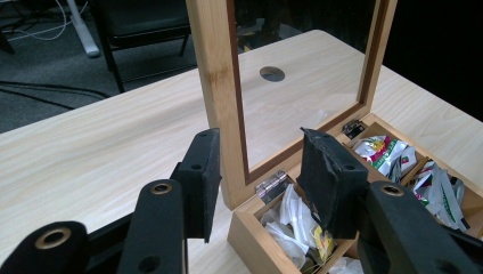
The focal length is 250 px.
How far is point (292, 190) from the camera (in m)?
0.232
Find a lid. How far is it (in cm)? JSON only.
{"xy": [288, 73], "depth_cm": 20.0}
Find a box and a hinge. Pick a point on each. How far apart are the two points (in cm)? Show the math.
Box: pixel (309, 63), depth: about 21.4 cm
Hinge: pixel (272, 186), depth: about 23.3 cm
Gap across the image: about 11.4 cm
Depth gap = 23.3 - 21.4 = 1.9 cm
Distance = sqrt(gap across the image^2 + depth gap^2) = sqrt(11.4^2 + 1.9^2) = 11.6 cm
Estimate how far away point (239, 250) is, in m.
0.248
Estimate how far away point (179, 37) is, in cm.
104.6
